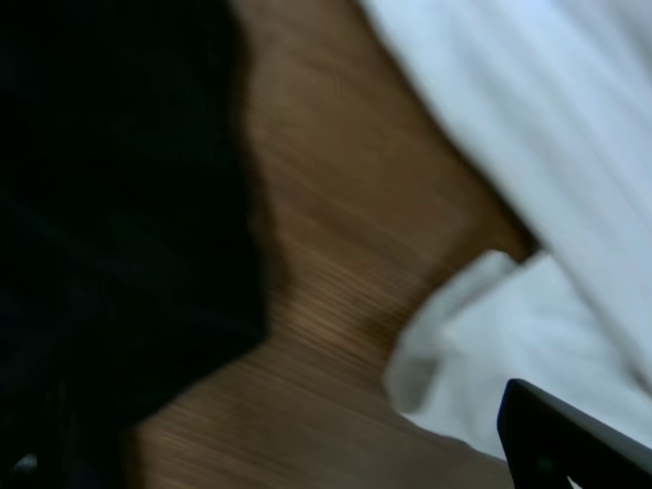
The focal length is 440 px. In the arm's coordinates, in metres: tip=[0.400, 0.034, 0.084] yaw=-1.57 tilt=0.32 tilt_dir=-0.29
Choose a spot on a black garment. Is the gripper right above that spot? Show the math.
Black garment: at (59, 269)
Where the gripper would land: (267, 289)
Error right in the image ≈ -0.081 m
Error up in the image ≈ 0.011 m
Image right, in the arm's axes = (cos(yaw), sin(yaw)) = (cos(-1.57), sin(-1.57)) = (0.001, -1.000)
Image up, in the arm's axes = (-sin(yaw), cos(yaw)) = (1.000, 0.001)
Move = error right * image right + error up * image up = -0.081 * (0.001, -1.000) + 0.011 * (1.000, 0.001) = (0.011, 0.081) m
New position = tip + move = (0.400, 0.034) + (0.011, 0.081) = (0.411, 0.115) m
Length of the move = sqrt(0.011^2 + 0.081^2) = 0.082 m
Lined up (within 0.02 m)? 0.082 >= 0.02, so no
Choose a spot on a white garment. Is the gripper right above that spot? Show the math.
White garment: at (568, 86)
Where the gripper would land: (267, 289)
Error right in the image ≈ 0.114 m
Error up in the image ≈ 0.084 m
Image right, in the arm's axes = (cos(yaw), sin(yaw)) = (cos(-1.57), sin(-1.57)) = (0.001, -1.000)
Image up, in the arm's axes = (-sin(yaw), cos(yaw)) = (1.000, 0.001)
Move = error right * image right + error up * image up = 0.114 * (0.001, -1.000) + 0.084 * (1.000, 0.001) = (0.084, -0.114) m
New position = tip + move = (0.400, 0.034) + (0.084, -0.114) = (0.484, -0.080) m
Length of the move = sqrt(0.084^2 + (-0.114)^2) = 0.142 m
Lined up (within 0.02 m)? 0.142 >= 0.02, so no
